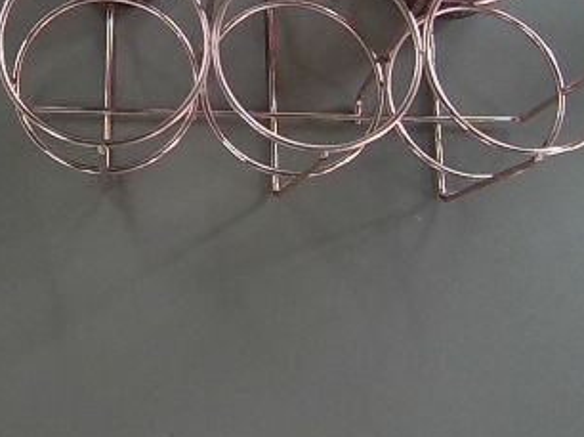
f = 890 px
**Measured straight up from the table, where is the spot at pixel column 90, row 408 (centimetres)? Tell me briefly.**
It's 0.0 cm up.

